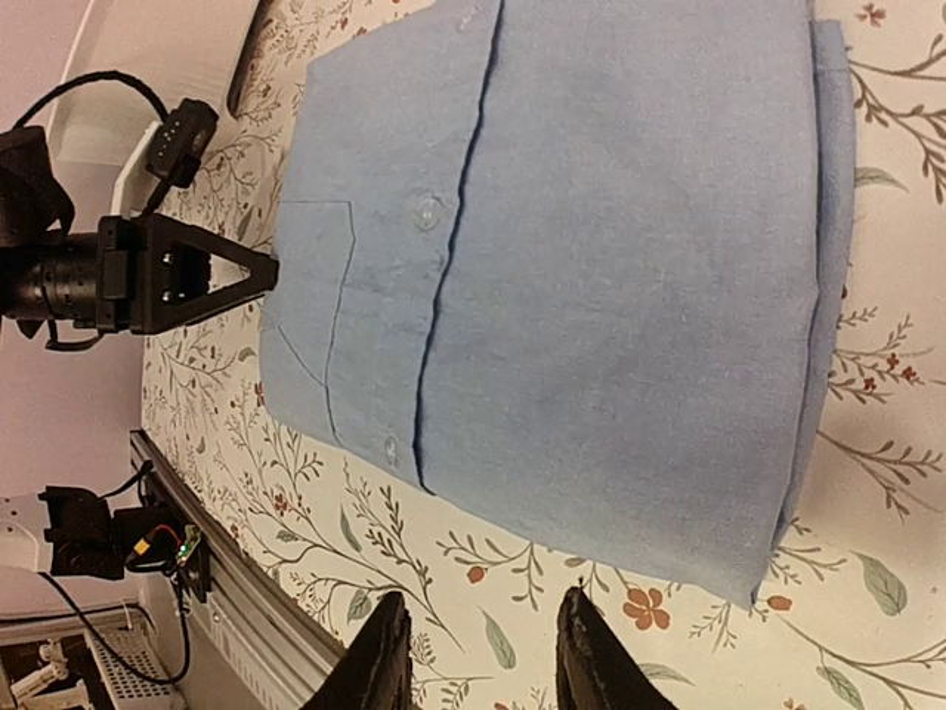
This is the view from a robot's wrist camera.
### how much left or right till im lined up with the blue cloth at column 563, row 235
No need to be exact.
Right: 1 inch.

### Tell me the distance from the viewpoint to the blue cloth. No need to be exact.
Roughly 6 inches.

